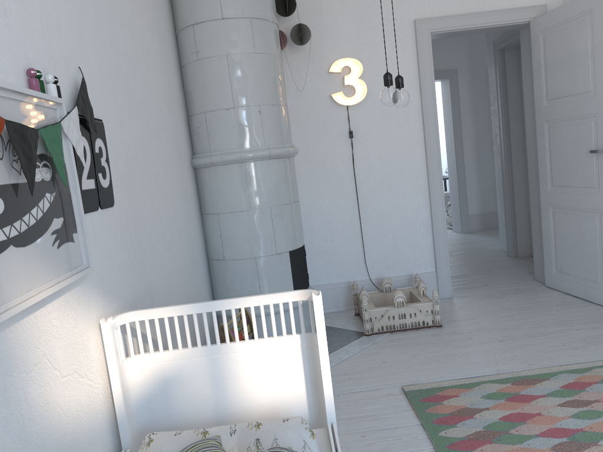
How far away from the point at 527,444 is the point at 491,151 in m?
5.68

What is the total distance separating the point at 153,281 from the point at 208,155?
1.36 metres

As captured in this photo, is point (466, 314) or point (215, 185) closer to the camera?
point (215, 185)

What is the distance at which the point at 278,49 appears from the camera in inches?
139

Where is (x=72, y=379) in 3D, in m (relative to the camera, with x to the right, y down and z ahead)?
(-0.60, 0.39, 1.37)

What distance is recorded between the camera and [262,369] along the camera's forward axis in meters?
1.70

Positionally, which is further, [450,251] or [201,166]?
[450,251]

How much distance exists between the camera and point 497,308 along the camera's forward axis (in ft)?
12.5

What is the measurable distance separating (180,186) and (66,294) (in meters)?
1.74

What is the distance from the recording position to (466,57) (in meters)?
6.90

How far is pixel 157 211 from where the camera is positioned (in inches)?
97.1

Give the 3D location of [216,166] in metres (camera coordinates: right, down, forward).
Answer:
(-0.56, -0.41, 3.41)

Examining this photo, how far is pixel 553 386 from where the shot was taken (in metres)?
2.52

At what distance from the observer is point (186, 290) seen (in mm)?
2891

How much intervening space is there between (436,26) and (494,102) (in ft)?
6.01

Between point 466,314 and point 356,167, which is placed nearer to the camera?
point 466,314

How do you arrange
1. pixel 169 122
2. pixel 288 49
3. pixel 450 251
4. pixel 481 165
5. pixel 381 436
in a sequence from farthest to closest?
pixel 481 165 → pixel 450 251 → pixel 288 49 → pixel 169 122 → pixel 381 436

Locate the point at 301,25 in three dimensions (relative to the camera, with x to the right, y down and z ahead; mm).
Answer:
(-2, -1445, 3673)

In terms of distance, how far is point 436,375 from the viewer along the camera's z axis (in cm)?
281

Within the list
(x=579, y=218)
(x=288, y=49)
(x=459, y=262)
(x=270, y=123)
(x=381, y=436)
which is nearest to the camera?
(x=381, y=436)

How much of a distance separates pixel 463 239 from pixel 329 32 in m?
3.62

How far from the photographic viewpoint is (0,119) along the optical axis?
1.08 metres

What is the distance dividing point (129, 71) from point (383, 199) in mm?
2355
